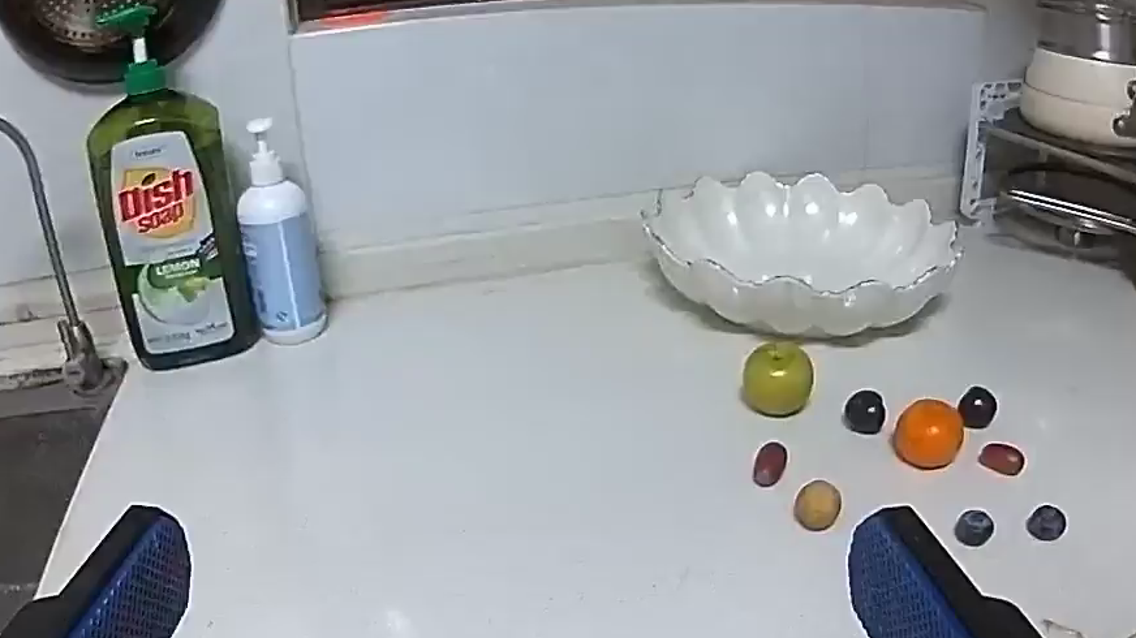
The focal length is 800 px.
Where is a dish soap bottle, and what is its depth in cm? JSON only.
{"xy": [171, 221], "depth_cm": 58.6}
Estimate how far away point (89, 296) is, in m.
0.685
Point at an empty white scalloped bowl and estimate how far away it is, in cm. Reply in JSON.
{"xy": [803, 254], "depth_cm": 74.9}
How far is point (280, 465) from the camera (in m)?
0.499
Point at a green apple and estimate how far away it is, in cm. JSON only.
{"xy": [777, 378], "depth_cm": 50.2}
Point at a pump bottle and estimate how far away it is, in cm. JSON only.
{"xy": [282, 248], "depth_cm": 62.9}
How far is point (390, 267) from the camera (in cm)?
75.1
